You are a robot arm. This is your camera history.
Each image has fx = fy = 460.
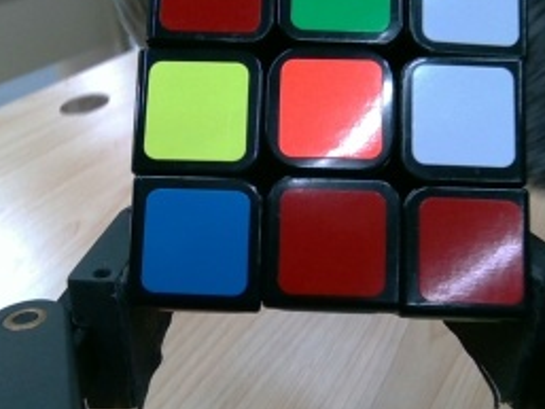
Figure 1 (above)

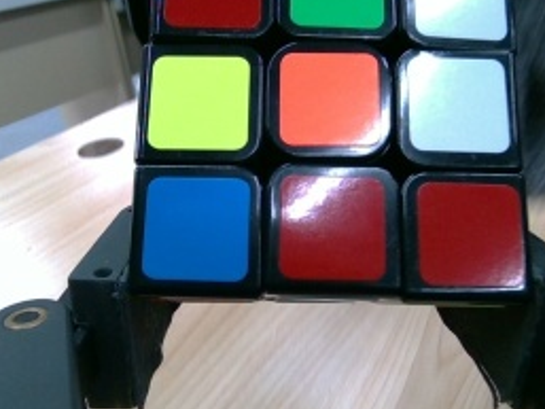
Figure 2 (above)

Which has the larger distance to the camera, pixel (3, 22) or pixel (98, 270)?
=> Pixel (3, 22)
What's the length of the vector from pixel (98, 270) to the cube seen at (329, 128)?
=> Approx. 44 mm
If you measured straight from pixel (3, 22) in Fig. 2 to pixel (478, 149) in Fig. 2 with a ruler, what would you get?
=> Approx. 1723 mm
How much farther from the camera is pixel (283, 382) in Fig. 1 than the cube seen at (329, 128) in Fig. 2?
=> 118 mm
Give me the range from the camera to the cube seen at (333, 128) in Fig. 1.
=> Approx. 73 mm
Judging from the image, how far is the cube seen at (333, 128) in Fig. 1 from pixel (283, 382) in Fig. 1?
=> Approx. 147 mm
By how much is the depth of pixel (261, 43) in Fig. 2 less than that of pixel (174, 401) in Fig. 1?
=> 111 mm
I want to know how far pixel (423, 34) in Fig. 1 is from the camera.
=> Approx. 73 mm
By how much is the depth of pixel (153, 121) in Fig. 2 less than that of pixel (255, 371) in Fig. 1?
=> 123 mm
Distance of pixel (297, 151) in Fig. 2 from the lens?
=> Approx. 73 mm
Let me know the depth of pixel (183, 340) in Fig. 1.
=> Approx. 213 mm
